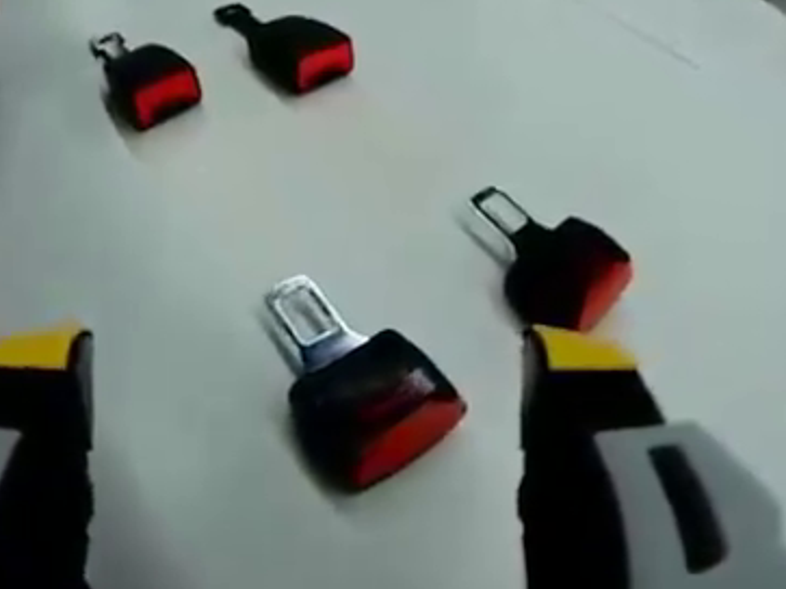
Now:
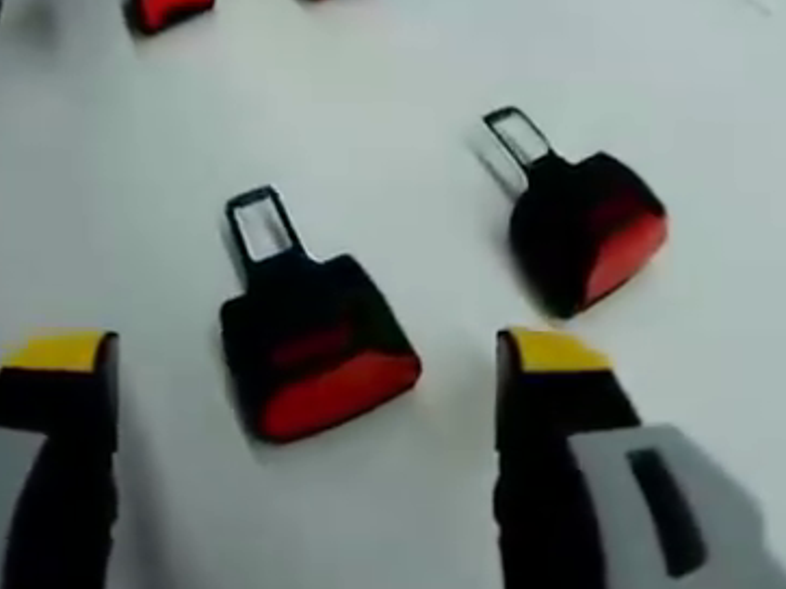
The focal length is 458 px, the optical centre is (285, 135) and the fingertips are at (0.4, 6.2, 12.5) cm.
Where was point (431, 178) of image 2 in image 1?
[430, 255]
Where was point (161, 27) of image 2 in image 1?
[152, 124]
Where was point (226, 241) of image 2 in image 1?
[270, 330]
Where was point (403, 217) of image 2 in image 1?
[416, 291]
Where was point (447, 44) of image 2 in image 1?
[422, 131]
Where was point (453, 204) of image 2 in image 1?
[453, 276]
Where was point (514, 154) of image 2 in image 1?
[499, 227]
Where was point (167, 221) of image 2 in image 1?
[206, 317]
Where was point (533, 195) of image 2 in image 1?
[521, 260]
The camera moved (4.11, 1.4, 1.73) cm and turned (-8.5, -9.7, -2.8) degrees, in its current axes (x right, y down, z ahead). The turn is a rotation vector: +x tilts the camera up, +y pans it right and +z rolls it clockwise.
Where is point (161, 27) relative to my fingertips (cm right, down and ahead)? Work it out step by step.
In image 1: (152, 124)
Lens distortion: small
Without the rotation = (152, 124) rotated by (8.5, 9.7, 2.8) degrees = (234, 52)
Parallax in x = 234 − 161 = 73 px
Pixels from centre = 234 − 285 = -51 px
Depth = (focal length × move right − pixels from centre × move ahead) / parallax = (458 × 4.11 − (-51) × 1.73) / 73 = (1882.38 − (-88.23)) / 73 = 1970.61 / 73 = 27.0 cm
Right of the camera ≈ -7.7 cm
Down from the camera ≈ -6.7 cm
From the fingertips = (right, down, depth) − fingertips = (-7.7, -6.7, 27.0) − (0.4, 6.2, 12.5) = (-8.1, -12.9, 14.5) cm
Would closing now pinch that exact spot? no
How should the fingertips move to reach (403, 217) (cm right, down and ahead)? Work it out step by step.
In image 1: (416, 291)
Lens distortion: small
Without the rotation = (416, 291) rotated by (8.5, 9.7, 2.8) degrees = (491, 234)
Parallax in x = 491 − 403 = 88 px
Pixels from centre = 491 − 285 = 206 px
Depth = (focal length × move right − pixels from centre × move ahead) / parallax = (458 × 4.11 − 206 × 1.73) / 88 = (1882.38 − 356.38) / 88 = 1526 / 88 = 17.3 cm
Right of the camera ≈ 4.6 cm
Down from the camera ≈ 3.2 cm
From the fingertips = (right, down, depth) − fingertips = (4.6, 3.2, 17.3) − (0.4, 6.2, 12.5) = (4.2, -3.0, 4.8) cm
Would closing now pinch that exact spot? no
